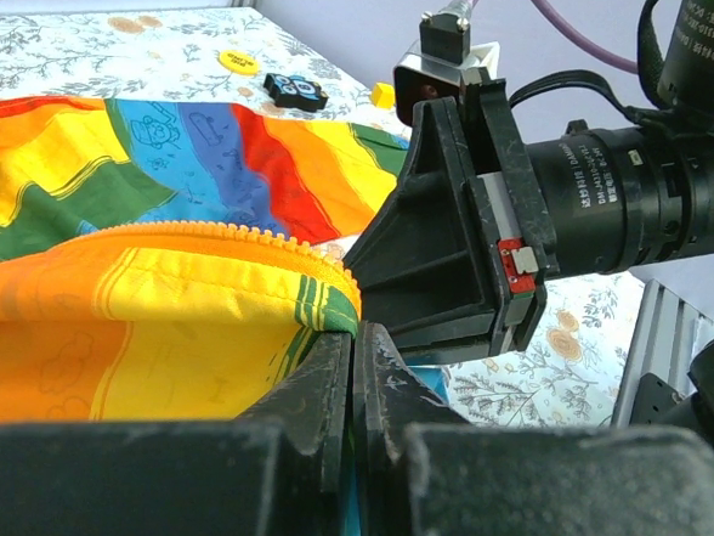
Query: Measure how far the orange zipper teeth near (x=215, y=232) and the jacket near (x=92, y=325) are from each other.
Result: Approximately 43 millimeters
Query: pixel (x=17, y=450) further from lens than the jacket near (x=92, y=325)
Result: No
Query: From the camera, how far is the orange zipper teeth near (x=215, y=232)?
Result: Approximately 139 millimeters
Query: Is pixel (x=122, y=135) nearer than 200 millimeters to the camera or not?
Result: No
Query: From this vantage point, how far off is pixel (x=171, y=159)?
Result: Approximately 460 millimeters
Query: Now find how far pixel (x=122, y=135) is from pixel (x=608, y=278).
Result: Approximately 559 millimeters
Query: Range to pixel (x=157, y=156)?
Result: Approximately 456 millimeters
